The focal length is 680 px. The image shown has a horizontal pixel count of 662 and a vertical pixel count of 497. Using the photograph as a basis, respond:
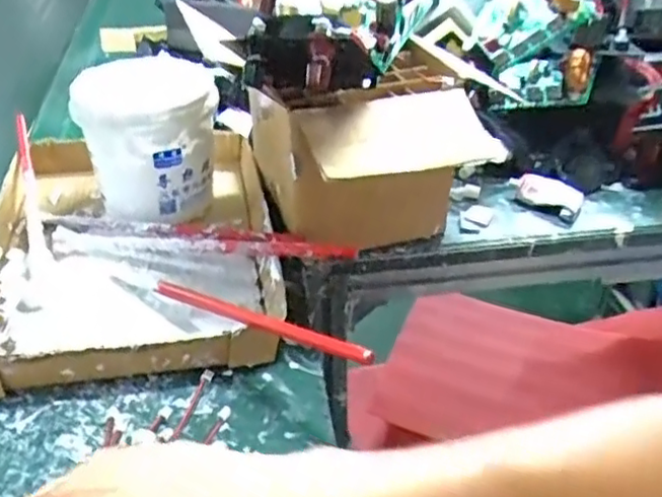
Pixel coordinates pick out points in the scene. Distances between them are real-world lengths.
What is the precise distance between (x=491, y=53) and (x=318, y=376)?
0.41 metres

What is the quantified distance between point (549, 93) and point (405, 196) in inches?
10.21

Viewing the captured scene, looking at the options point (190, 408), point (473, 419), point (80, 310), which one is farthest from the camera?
point (473, 419)

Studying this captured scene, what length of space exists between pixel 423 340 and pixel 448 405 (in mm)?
104

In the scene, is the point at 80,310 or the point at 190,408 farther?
the point at 80,310

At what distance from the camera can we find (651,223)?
0.61 m

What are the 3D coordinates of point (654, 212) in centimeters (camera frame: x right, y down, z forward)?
(29.6, -3.3, 62.4)

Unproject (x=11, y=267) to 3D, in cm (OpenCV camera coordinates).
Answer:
(-27.4, 1.6, 57.4)

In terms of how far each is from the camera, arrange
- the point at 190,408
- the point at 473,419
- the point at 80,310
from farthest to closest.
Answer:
1. the point at 473,419
2. the point at 80,310
3. the point at 190,408

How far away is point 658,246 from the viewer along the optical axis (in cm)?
62.8

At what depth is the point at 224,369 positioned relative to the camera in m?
0.48

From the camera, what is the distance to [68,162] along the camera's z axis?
70.6 cm

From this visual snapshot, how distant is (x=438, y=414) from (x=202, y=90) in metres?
0.63

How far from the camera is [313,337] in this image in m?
0.42

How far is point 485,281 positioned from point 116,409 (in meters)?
0.35

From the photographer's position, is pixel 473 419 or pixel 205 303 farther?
pixel 473 419

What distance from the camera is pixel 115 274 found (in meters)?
0.56

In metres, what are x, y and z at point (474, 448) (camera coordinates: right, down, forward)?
(0.059, 0.081, 0.276)

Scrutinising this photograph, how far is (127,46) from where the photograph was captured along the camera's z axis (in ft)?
2.95

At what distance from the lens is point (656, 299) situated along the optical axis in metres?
1.36

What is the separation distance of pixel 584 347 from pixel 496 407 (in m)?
0.17

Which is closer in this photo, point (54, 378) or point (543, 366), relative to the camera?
point (54, 378)

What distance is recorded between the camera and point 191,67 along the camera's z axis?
61.2cm
